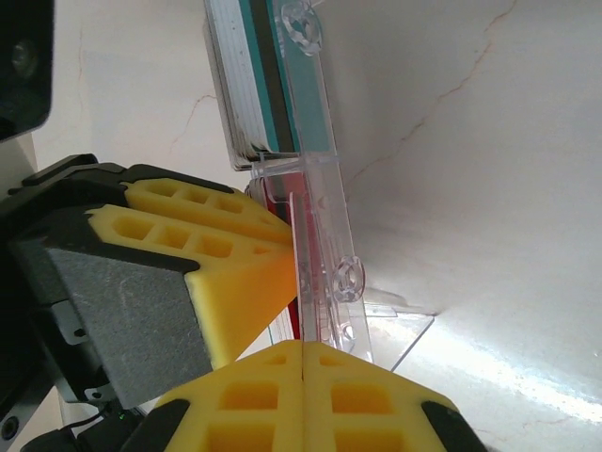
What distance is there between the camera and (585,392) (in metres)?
0.178

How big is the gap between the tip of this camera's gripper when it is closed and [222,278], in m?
0.029

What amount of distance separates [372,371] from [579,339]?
0.159 m

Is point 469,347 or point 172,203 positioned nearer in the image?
point 172,203

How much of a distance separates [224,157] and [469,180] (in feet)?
0.616

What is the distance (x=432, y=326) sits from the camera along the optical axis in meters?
0.220

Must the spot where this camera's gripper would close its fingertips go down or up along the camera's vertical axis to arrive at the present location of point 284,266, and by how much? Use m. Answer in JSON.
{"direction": "up", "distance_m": 0.022}

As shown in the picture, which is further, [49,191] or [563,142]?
[563,142]

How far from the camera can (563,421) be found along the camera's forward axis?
18.7cm

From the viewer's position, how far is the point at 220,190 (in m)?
0.140

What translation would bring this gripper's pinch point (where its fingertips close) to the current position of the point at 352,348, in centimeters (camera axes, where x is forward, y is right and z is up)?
(4.9, 1.9, -1.4)

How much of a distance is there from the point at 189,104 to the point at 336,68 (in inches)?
5.76

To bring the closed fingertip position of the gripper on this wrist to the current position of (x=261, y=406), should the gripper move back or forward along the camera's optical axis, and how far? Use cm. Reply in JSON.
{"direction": "back", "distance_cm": 2.2}

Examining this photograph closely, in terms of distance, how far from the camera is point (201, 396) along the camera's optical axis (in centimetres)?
6.4

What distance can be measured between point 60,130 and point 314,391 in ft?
1.796

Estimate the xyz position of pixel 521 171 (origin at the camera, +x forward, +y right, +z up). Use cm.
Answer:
(17.5, 10.6, 2.6)

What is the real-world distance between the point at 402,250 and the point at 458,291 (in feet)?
0.126

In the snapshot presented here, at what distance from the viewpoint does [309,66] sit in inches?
5.50

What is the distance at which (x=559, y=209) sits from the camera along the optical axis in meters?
0.169

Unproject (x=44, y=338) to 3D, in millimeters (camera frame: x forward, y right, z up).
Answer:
(104, -72, -32)

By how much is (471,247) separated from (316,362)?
0.491 ft

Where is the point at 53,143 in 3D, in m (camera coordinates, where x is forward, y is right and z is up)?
(0.508, -0.341, 0.114)

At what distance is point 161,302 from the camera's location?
0.312 feet

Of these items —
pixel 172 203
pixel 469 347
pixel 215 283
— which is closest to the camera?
pixel 215 283

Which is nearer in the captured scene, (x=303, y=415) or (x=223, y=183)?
(x=303, y=415)

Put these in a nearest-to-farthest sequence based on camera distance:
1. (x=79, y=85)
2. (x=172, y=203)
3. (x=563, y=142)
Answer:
(x=172, y=203)
(x=563, y=142)
(x=79, y=85)

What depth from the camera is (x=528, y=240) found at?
18.0cm
